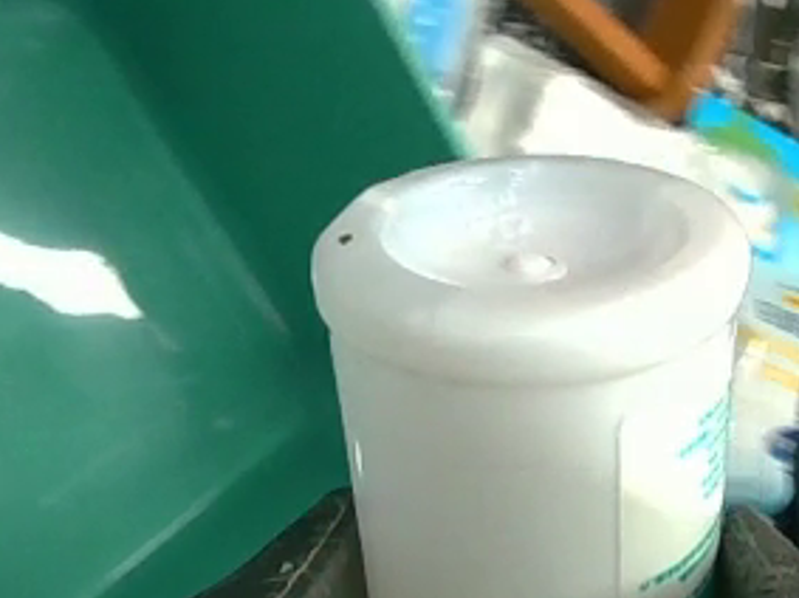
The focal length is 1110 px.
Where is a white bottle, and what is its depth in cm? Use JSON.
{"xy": [537, 509], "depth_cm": 10.7}
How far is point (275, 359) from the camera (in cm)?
33.2
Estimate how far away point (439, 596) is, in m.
0.117
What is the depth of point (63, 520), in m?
0.295
